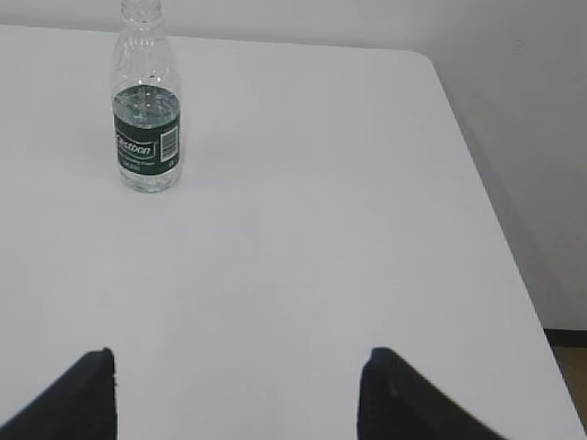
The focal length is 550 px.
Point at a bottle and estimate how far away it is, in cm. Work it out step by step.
Pixel: (147, 108)
Edges: (111, 97), (180, 95)
Size in the image = √((180 - 111)² + (97 - 95)²) = 69 px
Actual size ≈ 5.5 cm
Depth = focal length × actual size / size in the image = 550 × 5.5 / 69 = 43.8 cm
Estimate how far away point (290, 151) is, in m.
0.577
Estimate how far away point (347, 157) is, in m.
0.576
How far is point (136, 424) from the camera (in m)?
0.374
